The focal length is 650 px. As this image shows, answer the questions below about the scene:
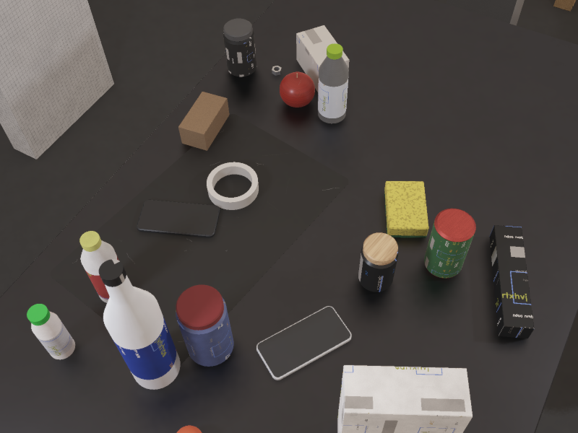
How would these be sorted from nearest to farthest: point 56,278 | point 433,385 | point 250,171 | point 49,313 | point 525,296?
point 433,385, point 49,313, point 525,296, point 56,278, point 250,171

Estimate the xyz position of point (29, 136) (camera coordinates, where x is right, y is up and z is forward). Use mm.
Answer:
(-940, 290, 2374)

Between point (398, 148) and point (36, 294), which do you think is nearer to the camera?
point (36, 294)

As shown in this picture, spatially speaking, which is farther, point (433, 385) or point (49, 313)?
point (49, 313)

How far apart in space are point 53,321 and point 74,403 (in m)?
0.14

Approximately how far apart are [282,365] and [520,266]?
43.1 cm

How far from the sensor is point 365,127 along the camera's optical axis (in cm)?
134.2

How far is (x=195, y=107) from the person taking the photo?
1316 mm

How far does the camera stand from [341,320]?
3.543 feet

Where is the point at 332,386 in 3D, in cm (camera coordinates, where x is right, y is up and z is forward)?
(6.8, -26.6, 102.2)

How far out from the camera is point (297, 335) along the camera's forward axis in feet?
3.49

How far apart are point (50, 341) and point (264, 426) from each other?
35.2cm

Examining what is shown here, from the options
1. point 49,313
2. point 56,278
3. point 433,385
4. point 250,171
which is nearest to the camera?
point 433,385

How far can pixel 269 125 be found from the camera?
1351 mm

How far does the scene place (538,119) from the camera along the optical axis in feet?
4.41

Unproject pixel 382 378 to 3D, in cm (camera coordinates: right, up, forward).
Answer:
(11.7, -20.2, 81.6)

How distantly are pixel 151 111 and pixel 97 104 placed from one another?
0.749 feet

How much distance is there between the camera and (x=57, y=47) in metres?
2.32

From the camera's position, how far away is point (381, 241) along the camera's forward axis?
1.06m

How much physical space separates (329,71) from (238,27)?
0.804 ft

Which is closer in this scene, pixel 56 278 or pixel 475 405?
pixel 475 405

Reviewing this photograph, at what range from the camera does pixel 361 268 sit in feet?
3.56

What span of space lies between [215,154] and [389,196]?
14.17 inches
